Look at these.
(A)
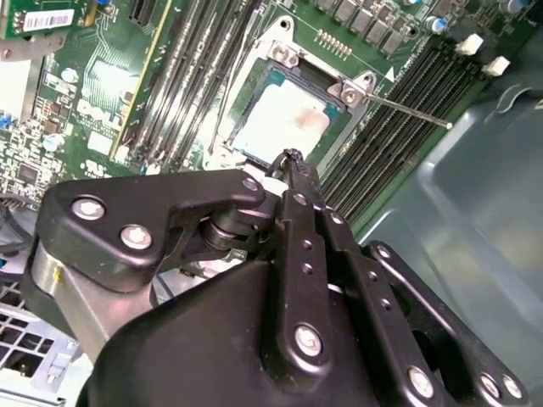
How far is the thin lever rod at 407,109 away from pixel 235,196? 9.8 centimetres
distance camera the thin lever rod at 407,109 15.6 centimetres
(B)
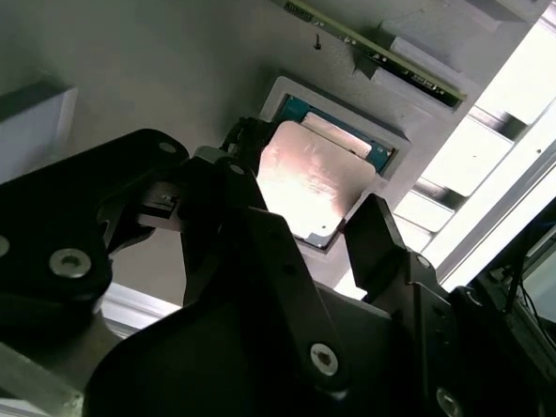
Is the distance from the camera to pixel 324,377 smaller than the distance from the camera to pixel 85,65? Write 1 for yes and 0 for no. 1
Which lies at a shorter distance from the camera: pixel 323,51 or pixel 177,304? pixel 323,51
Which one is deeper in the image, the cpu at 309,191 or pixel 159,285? pixel 159,285
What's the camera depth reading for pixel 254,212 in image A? 11.4 centimetres
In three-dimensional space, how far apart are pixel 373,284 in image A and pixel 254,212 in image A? 4.4 centimetres
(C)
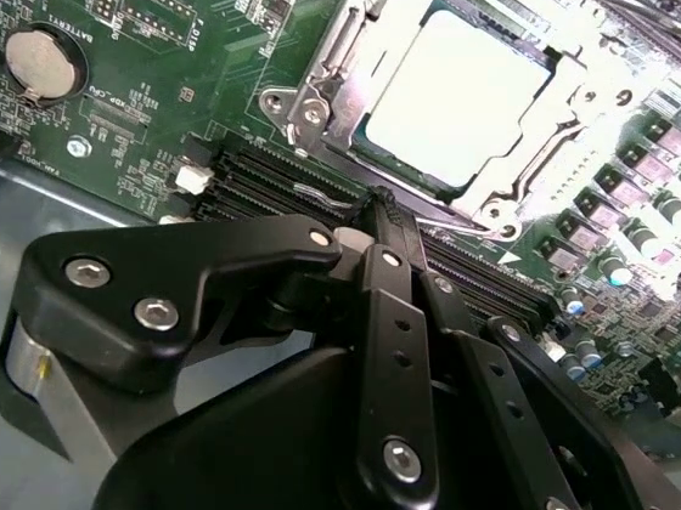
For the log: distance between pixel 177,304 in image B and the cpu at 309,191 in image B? 10.5 centimetres
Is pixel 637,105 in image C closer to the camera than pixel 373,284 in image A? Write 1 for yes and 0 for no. 0
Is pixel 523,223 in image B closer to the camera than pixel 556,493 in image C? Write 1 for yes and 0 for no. 0
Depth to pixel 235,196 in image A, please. 10.7 centimetres
